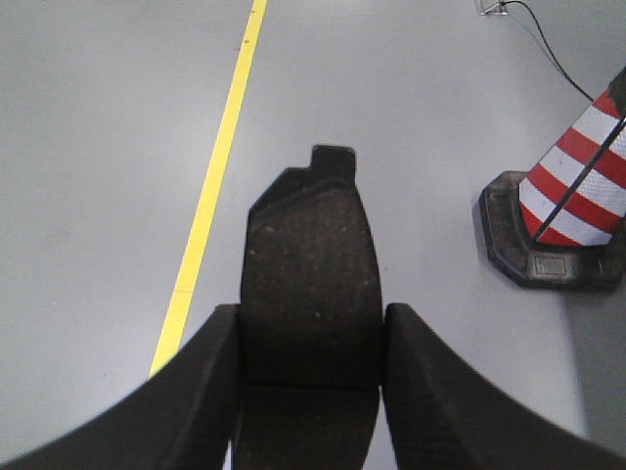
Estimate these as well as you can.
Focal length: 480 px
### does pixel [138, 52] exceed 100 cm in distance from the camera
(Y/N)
Y

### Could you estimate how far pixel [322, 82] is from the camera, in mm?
1750 mm

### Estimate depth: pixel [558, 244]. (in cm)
125.6 cm

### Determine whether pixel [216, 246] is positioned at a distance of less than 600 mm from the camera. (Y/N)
N

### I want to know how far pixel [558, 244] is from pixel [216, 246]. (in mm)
903 mm

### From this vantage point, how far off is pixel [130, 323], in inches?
47.7 in

